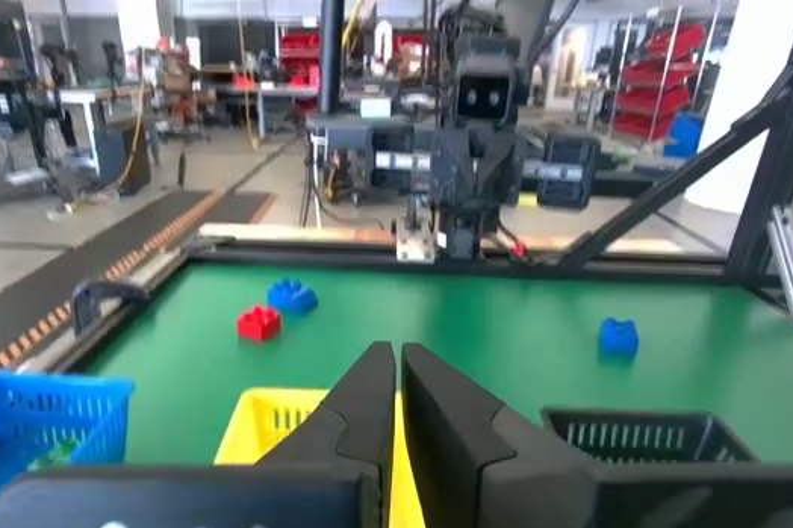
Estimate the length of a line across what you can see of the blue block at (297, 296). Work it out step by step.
Actual size ≈ 5.6 cm
Edge pixels: (268, 292), (317, 300)
Size in pixels = √((317 - 268)² + (300 - 292)²) = 50 px
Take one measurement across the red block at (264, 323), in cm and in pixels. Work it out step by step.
Actual size ≈ 4.4 cm
Edge pixels: (236, 323), (280, 323)
Size in pixels = 280 - 236 = 44 px
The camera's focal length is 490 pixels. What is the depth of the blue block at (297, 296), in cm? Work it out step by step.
Distance = focal length · actual size / size in pixels = 490 · 5.6 / 50 = 54.9 cm
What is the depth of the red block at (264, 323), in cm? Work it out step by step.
Distance = focal length · actual size / size in pixels = 490 · 4.4 / 44 = 49.0 cm
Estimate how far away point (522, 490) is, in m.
0.05
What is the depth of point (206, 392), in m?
0.41
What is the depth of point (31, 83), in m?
3.48
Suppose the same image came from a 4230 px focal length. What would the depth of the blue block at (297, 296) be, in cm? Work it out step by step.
Distance = focal length · actual size / size in pixels = 4230 · 5.6 / 50 = 473.8 cm
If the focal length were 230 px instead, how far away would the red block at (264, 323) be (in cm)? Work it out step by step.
Distance = focal length · actual size / size in pixels = 230 · 4.4 / 44 = 23.0 cm
